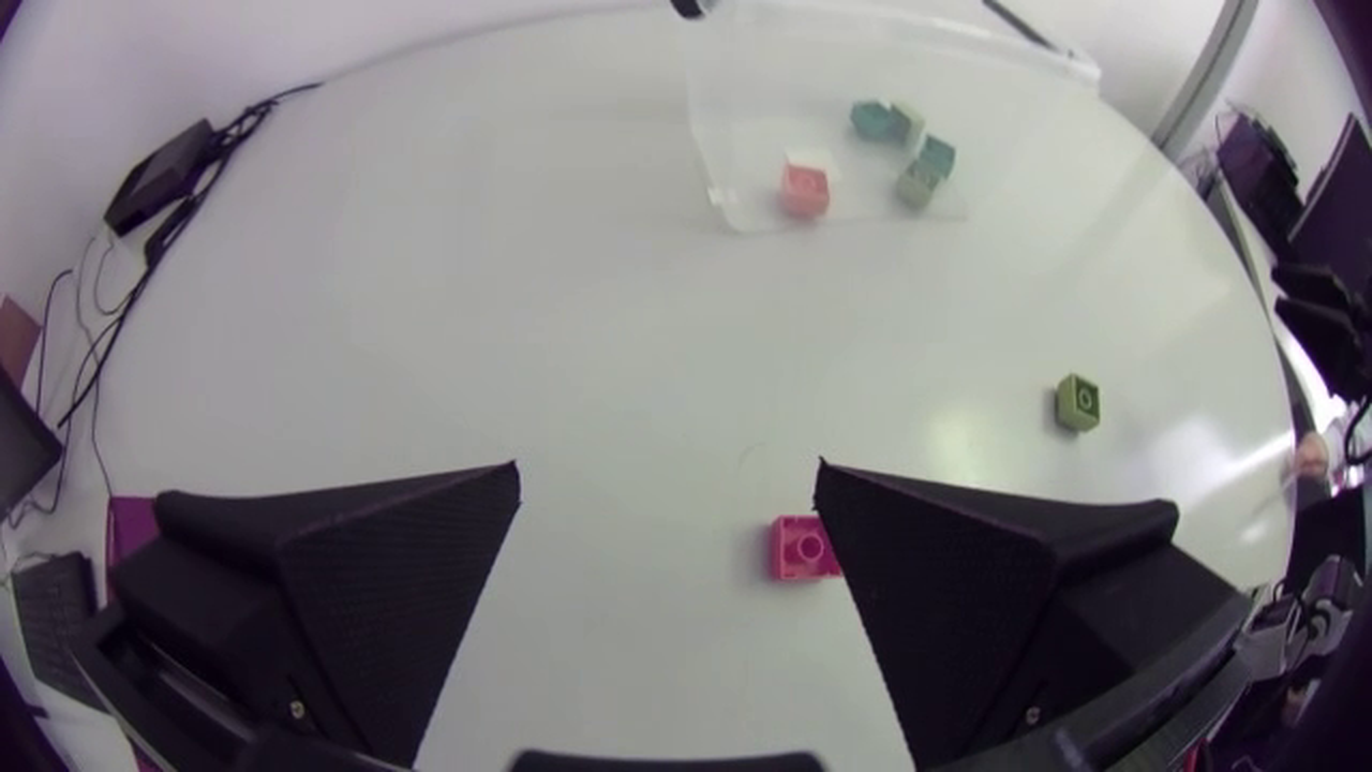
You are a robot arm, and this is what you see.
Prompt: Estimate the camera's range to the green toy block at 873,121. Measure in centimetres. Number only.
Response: 23.9

